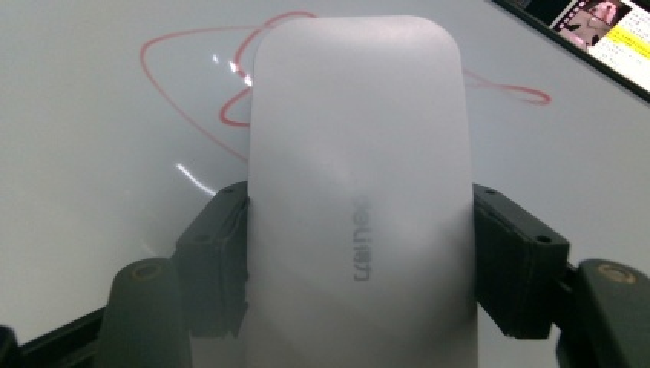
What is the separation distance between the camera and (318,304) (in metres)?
0.084

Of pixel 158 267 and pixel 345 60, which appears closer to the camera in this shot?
pixel 158 267

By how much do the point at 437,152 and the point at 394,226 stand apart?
23 millimetres

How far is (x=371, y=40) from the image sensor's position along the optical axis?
0.094 meters

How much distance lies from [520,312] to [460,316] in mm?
17

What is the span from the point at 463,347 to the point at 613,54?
1653 millimetres

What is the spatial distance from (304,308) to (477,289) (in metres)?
0.045

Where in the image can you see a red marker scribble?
[175, 108]

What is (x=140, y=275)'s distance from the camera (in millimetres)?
63

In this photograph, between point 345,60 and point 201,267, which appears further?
point 345,60

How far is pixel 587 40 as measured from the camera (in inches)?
49.57

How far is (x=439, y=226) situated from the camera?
3.37 inches

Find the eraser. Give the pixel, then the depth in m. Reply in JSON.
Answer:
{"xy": [361, 190], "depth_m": 0.086}

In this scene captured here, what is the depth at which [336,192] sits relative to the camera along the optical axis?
0.086 metres

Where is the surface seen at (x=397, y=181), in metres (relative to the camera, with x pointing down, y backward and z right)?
(0.000, -0.087, 0.019)

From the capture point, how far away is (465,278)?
85 millimetres

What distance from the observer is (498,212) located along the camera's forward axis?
0.080 metres

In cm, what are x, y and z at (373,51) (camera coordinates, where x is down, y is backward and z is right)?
(-3.7, -9.3, 1.4)
